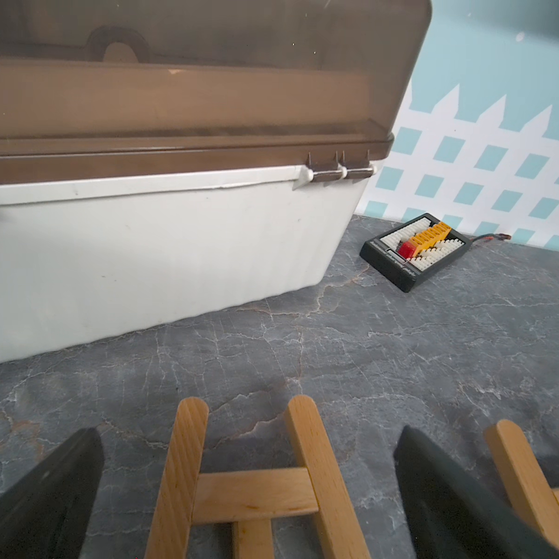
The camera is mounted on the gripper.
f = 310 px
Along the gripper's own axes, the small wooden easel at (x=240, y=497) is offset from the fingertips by 0 cm to the left, 8 cm down and 3 cm forward.
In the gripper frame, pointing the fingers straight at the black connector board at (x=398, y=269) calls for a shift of 16 cm to the right and 6 cm down.
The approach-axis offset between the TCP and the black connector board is 23 cm.
